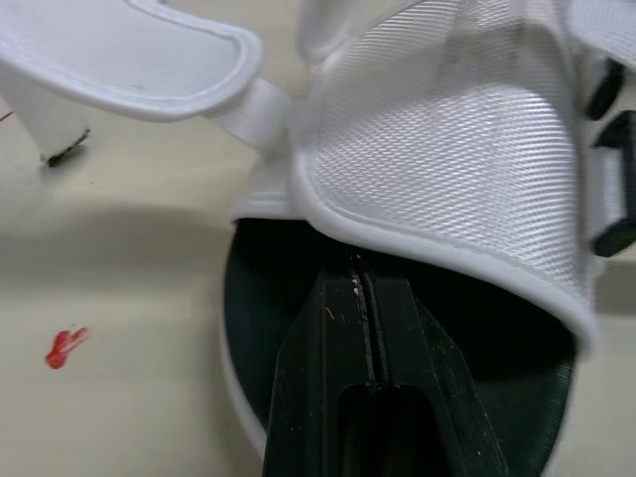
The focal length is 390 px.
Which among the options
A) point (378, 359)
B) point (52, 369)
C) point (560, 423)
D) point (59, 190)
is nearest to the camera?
point (378, 359)

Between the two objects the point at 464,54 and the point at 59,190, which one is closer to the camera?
the point at 464,54

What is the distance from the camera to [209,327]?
0.121 m

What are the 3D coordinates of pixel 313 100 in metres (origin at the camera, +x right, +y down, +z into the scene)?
(-0.002, -0.038, 0.106)

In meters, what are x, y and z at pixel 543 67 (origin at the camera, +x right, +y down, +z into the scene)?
(0.053, -0.041, 0.093)

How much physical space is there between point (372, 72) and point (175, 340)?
0.095 metres

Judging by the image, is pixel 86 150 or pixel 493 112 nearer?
pixel 493 112

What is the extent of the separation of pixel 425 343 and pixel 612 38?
3.31 inches

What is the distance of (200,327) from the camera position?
0.121 m

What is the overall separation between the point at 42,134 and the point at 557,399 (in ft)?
0.738

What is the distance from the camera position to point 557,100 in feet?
0.302

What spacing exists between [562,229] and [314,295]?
54mm

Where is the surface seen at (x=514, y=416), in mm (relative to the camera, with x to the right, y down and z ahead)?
(40, 37, 80)

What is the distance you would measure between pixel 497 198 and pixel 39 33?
11.8cm

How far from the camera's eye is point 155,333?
0.396 feet

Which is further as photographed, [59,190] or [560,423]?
[59,190]

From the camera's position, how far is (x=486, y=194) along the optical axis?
8.1cm

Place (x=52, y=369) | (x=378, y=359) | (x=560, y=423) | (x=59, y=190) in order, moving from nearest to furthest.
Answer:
(x=378, y=359) < (x=560, y=423) < (x=52, y=369) < (x=59, y=190)

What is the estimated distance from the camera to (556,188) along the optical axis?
83 millimetres

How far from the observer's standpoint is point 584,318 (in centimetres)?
7.5

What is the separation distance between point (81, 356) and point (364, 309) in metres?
0.096

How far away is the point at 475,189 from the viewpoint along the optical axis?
81 mm

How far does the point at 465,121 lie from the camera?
0.291 ft
